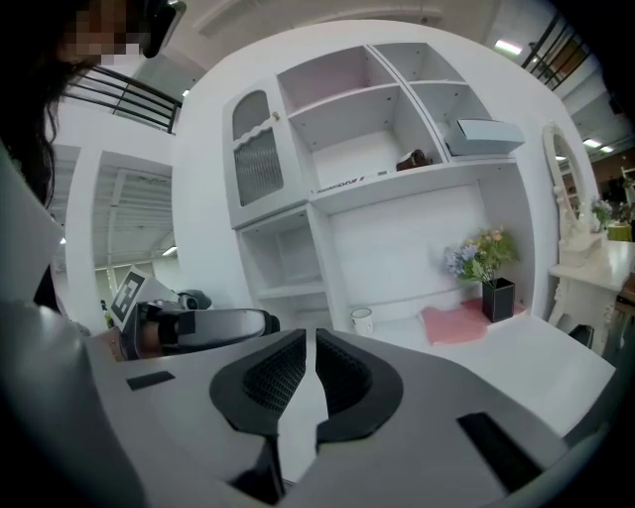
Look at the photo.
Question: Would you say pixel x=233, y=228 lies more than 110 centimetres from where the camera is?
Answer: no

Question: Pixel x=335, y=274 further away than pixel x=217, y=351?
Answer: yes

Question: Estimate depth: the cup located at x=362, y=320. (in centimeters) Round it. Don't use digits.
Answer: fifty-two centimetres

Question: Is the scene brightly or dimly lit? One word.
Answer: Brightly

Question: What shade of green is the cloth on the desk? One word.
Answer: Pink

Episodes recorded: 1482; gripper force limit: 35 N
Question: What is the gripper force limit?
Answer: The gripper force limit is 35 N.

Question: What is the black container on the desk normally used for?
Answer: It is used for holding flowers or plants.

